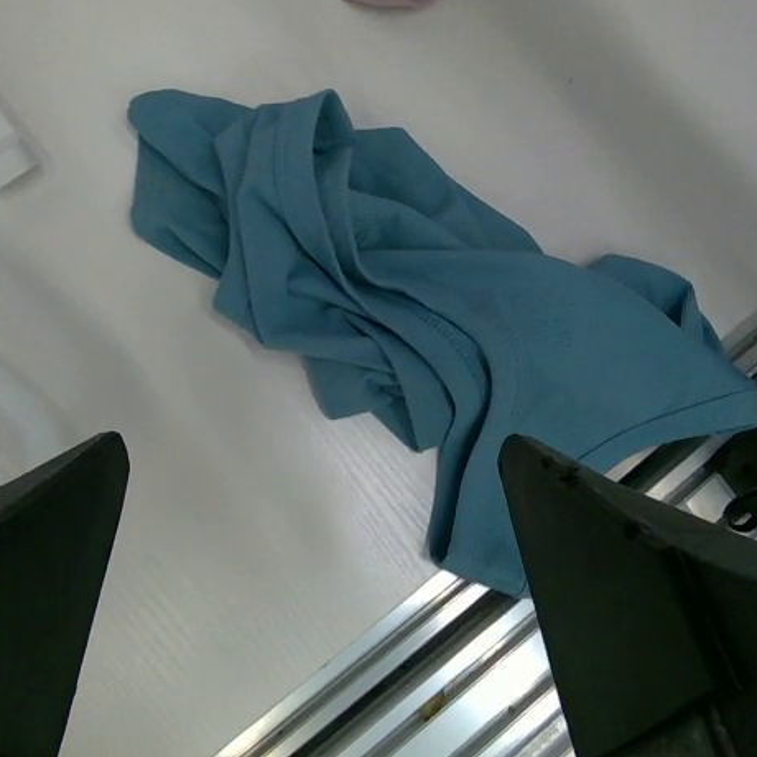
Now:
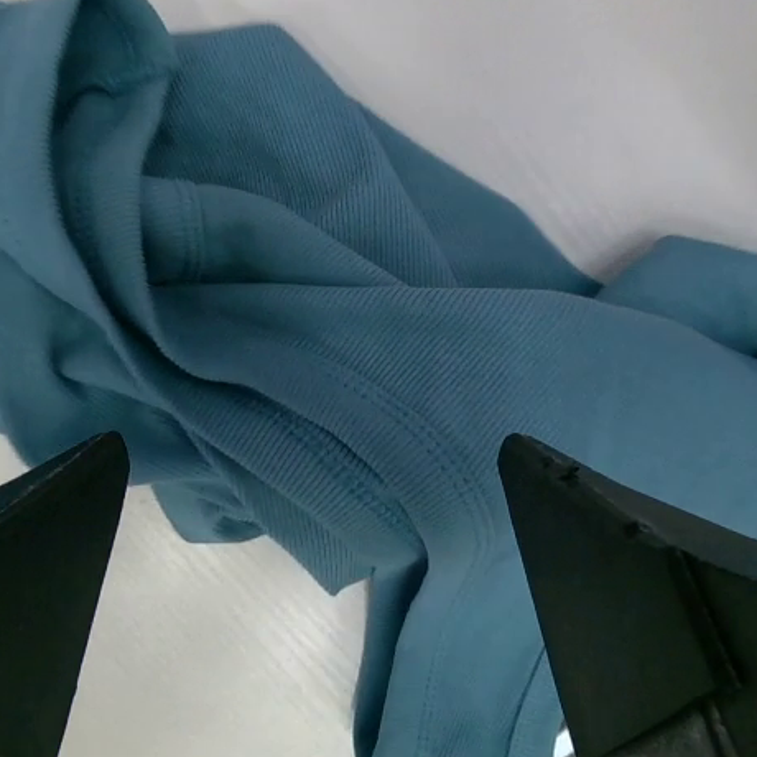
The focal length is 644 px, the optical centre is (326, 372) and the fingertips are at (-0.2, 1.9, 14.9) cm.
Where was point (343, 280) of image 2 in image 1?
[445, 249]
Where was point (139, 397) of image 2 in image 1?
[335, 301]
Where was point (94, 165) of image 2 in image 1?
[325, 183]
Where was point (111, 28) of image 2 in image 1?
[324, 120]
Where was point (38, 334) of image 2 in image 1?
[285, 268]
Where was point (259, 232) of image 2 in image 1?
[403, 221]
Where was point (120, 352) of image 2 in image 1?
[339, 274]
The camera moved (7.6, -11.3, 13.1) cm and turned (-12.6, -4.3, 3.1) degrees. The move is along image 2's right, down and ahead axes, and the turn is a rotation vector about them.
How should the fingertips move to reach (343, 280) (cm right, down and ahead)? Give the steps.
In image 1: (445, 249)
Lens distortion: small
With the camera's turn undone = (445, 249) rotated by (12.6, 4.3, -3.1) degrees = (495, 81)
Disparity in y = 81 - 280 = -199 px
Pixels from centre = 81 - 372 = -291 px
Depth = (focal length * move down - pixels from centre * move ahead) / disparity = (644 * (-11.3) - (-291) * 13.1) / (-199) = (-7277.2 - (-3812.1)) / (-199) = -3465.1 / (-199) = 17.4 cm
Right of the camera = (x - centre x) * depth / focal length = (343 - 326) * 17.4 / 644 = 0.5 cm
Down from the camera = (y - centre y) * depth / focal length = (280 - 372) * 17.4 / 644 = -2.5 cm
Offset = (right, down, depth) - fingertips = (0.5, -2.5, 17.4) - (-0.2, 1.9, 14.9) = (0.7, -4.4, 2.5) cm
Between the fingers? no
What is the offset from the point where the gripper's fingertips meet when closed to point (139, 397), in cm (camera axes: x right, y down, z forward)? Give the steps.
In image 1: (335, 301)
Lens distortion: small
With the camera's turn undone = (335, 301) rotated by (12.6, 4.3, -3.1) degrees = (377, 149)
Disparity in y = 149 - 397 = -248 px
Pixels from centre = 149 - 372 = -223 px
Depth = (focal length * move down - pixels from centre * move ahead) / disparity = (644 * (-11.3) - (-223) * 13.1) / (-248) = (-7277.2 - (-2921.3)) / (-248) = -4355.9 / (-248) = 17.6 cm
Right of the camera = (x - centre x) * depth / focal length = (139 - 326) * 17.6 / 644 = -5.1 cm
Down from the camera = (y - centre y) * depth / focal length = (397 - 372) * 17.6 / 644 = 0.7 cm
Offset = (right, down, depth) - fingertips = (-5.1, 0.7, 17.6) - (-0.2, 1.9, 14.9) = (-4.9, -1.2, 2.7) cm
Between the fingers? no
